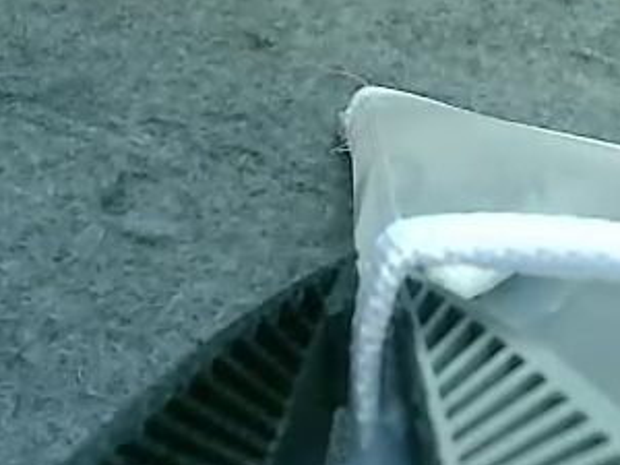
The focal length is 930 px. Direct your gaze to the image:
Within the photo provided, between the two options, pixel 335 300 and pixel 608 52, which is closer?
pixel 335 300

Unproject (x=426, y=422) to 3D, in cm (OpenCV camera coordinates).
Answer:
(1.3, 2.1, 10.8)

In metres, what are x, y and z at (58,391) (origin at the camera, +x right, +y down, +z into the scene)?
(-0.075, 0.047, 0.295)

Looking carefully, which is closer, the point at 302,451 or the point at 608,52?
the point at 302,451

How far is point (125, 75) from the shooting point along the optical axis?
1.012 feet

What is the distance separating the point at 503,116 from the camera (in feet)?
0.997

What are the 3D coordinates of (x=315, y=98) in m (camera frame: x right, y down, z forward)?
(0.002, -0.044, 0.306)

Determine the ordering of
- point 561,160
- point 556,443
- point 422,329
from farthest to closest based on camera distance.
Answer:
point 561,160, point 422,329, point 556,443

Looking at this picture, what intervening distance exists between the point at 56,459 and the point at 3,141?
0.099m

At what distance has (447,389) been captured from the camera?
11.0 centimetres

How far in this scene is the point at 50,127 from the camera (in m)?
0.307

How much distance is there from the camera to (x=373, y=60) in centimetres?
30.8

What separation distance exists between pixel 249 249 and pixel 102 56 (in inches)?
3.15

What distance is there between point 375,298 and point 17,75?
217mm

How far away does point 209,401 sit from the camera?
10.8 centimetres

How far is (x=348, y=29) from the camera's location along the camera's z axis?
0.310 meters

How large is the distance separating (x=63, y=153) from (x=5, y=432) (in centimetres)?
8.5

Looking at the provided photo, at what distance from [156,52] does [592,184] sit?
0.148m

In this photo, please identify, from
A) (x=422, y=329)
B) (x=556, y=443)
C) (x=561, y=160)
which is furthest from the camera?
(x=561, y=160)

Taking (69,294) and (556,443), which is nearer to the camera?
(556,443)

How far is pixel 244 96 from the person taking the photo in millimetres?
307

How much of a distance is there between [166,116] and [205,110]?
1.3 centimetres

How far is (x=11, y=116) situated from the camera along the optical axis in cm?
30.7
